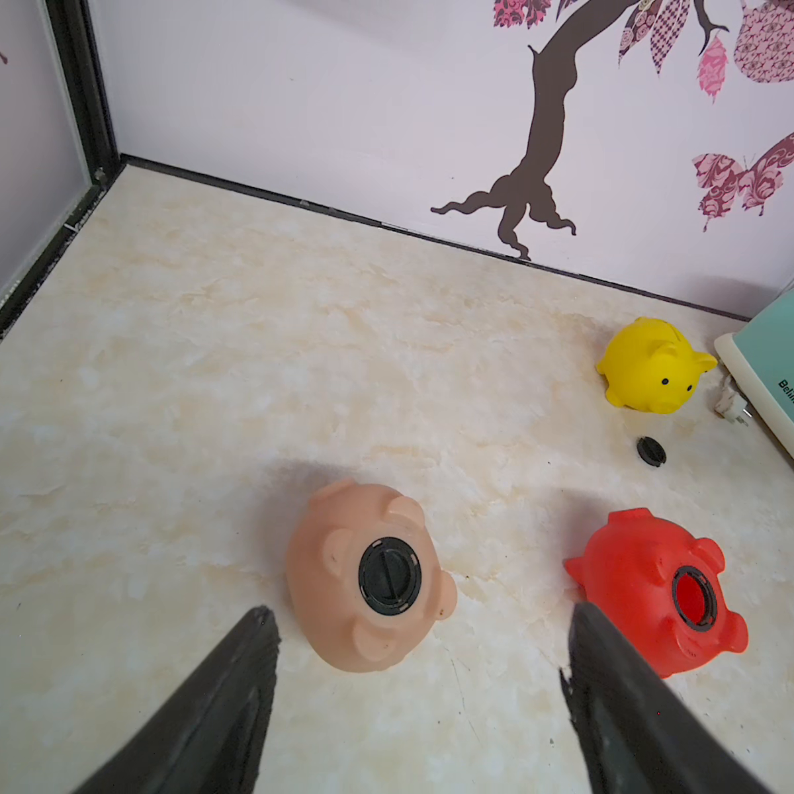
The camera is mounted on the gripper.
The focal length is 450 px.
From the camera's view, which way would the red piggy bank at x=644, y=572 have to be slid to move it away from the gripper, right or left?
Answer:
Right.
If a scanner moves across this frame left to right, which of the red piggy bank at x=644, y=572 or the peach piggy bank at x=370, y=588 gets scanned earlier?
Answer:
The peach piggy bank.
